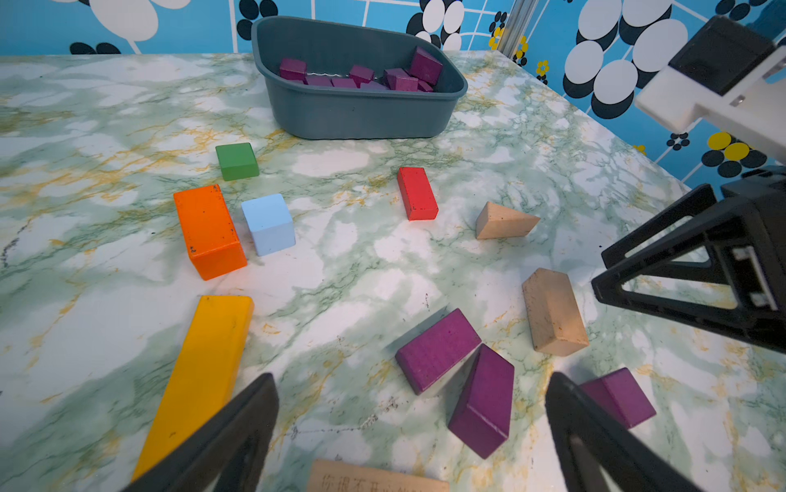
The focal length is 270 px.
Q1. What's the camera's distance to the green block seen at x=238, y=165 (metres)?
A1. 0.252 m

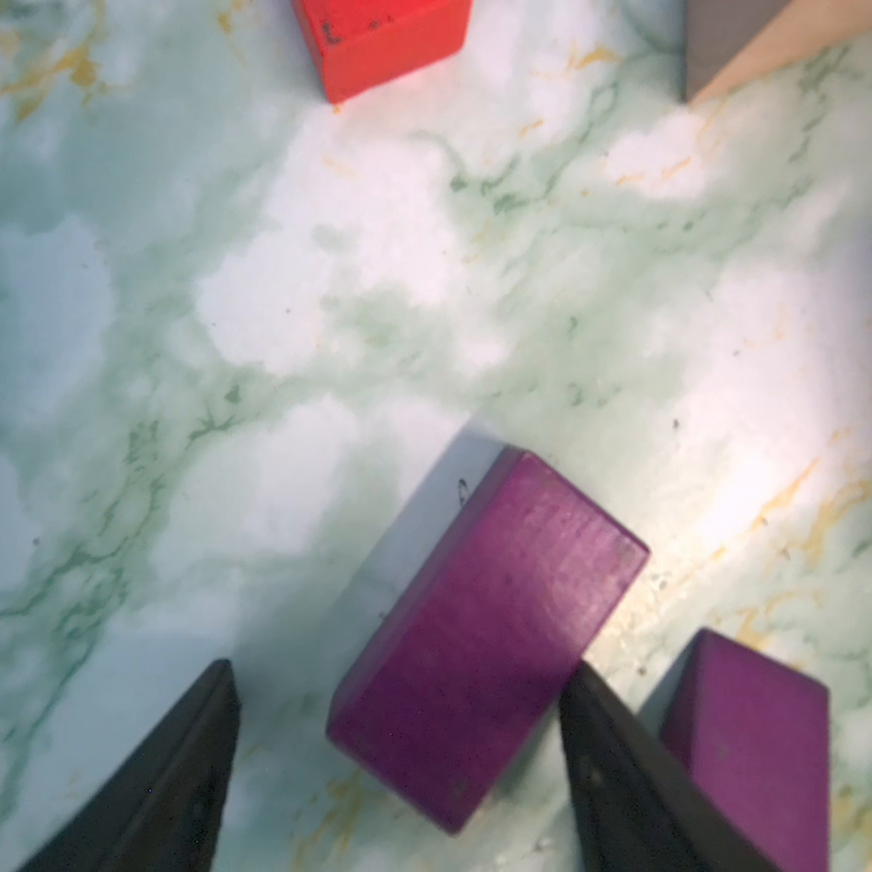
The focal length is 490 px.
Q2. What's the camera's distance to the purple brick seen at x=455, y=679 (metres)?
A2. 0.088 m

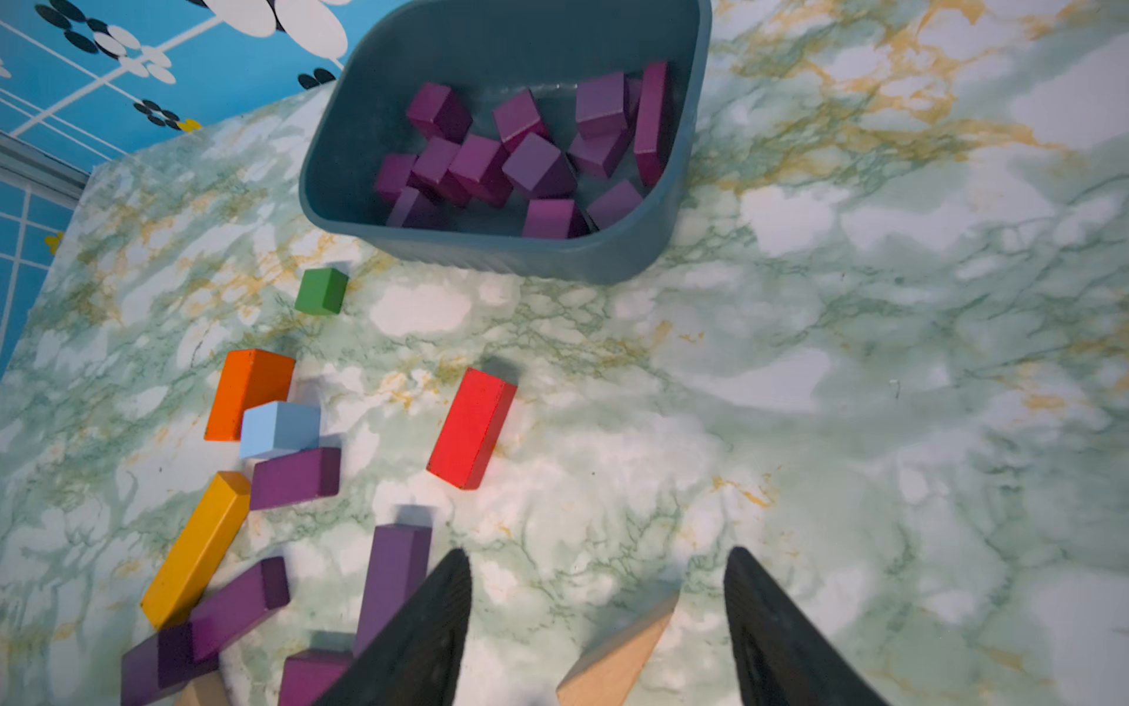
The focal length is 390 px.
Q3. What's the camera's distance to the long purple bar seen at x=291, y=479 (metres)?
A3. 0.249 m

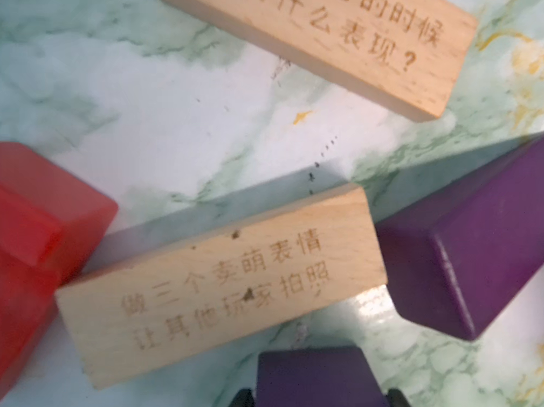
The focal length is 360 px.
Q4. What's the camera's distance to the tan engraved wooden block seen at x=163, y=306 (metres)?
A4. 0.087 m

